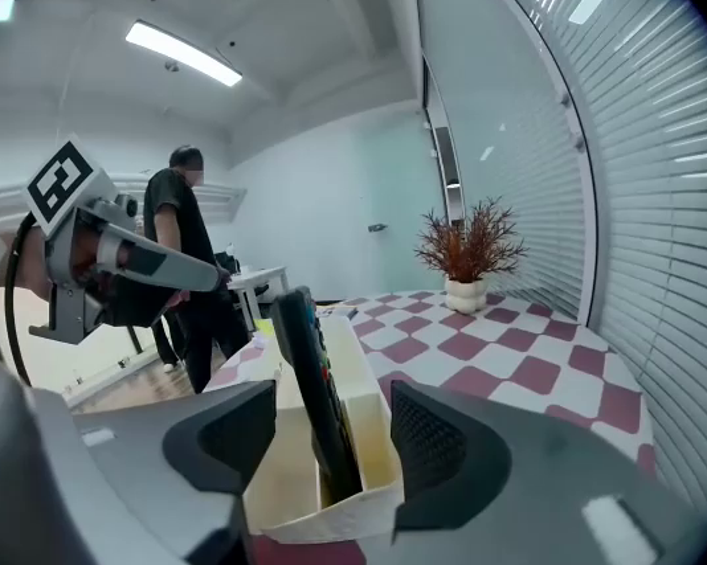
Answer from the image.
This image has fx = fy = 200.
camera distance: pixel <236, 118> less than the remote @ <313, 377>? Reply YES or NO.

NO.

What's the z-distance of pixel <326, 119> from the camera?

7.4 feet.

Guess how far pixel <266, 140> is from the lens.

8.3 feet.

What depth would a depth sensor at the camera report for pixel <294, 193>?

8.6 feet.

